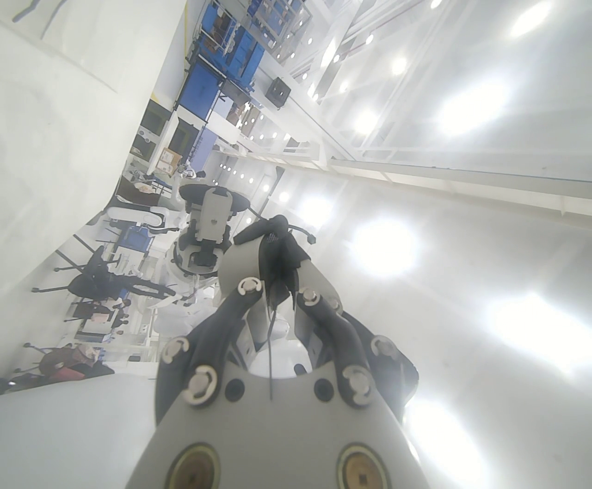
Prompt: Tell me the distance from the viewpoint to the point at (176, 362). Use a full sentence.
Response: The camera is separated from the point at (176, 362) by 6.7 centimetres.

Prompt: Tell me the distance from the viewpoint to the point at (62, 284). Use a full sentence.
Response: The camera is separated from the point at (62, 284) by 270.0 centimetres.

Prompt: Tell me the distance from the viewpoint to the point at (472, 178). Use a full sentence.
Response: The camera is separated from the point at (472, 178) by 359.2 centimetres.

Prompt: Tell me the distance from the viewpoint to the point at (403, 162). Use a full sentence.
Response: The camera is separated from the point at (403, 162) by 440.2 centimetres.

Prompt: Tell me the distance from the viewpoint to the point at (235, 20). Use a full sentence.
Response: The camera is separated from the point at (235, 20) by 394.8 centimetres.

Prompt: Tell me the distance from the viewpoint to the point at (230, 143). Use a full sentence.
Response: The camera is separated from the point at (230, 143) by 644.9 centimetres.

